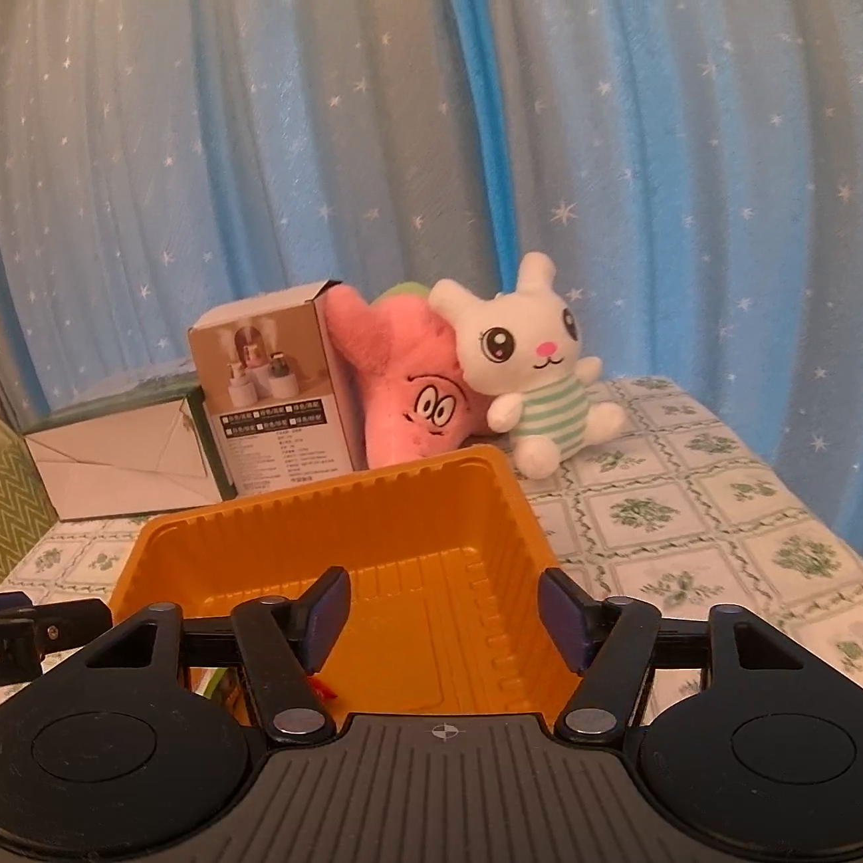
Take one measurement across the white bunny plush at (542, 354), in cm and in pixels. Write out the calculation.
Actual size: about 10.5 cm
Edges: (474, 388), (580, 336)
Size in pixels = sqrt((580 - 474)^2 + (388 - 336)^2) = 118 px
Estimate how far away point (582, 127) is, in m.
0.470
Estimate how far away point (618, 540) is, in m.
0.346
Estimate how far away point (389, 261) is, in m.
0.651
